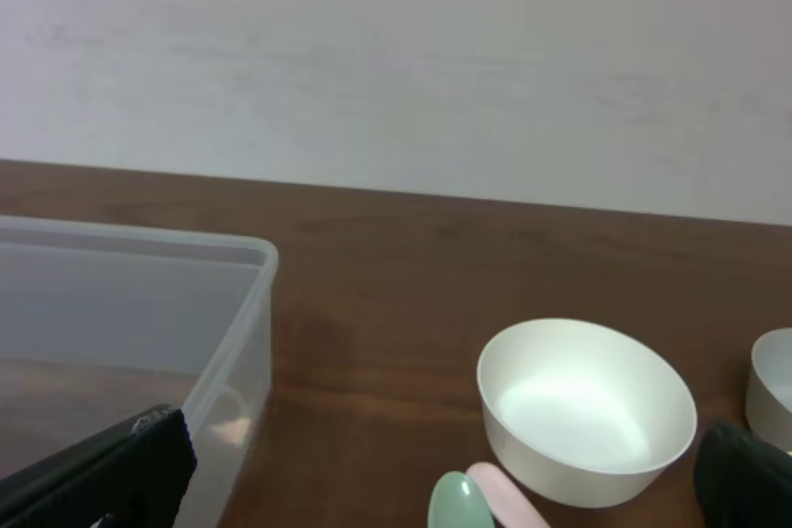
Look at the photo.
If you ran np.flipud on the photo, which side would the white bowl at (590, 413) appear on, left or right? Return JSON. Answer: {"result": "right"}
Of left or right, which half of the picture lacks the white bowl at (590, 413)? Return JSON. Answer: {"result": "left"}
